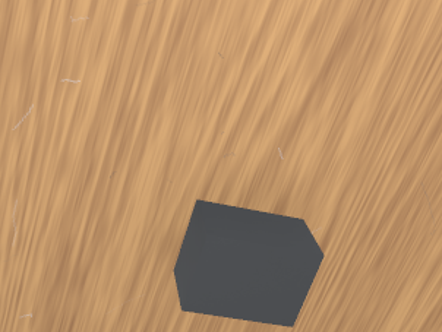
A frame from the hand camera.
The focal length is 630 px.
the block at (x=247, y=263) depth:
18.1 cm
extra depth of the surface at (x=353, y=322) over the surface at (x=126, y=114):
5.0 cm
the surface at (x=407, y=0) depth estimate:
17.6 cm
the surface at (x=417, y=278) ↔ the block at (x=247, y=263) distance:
7.3 cm
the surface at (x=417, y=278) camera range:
22.1 cm
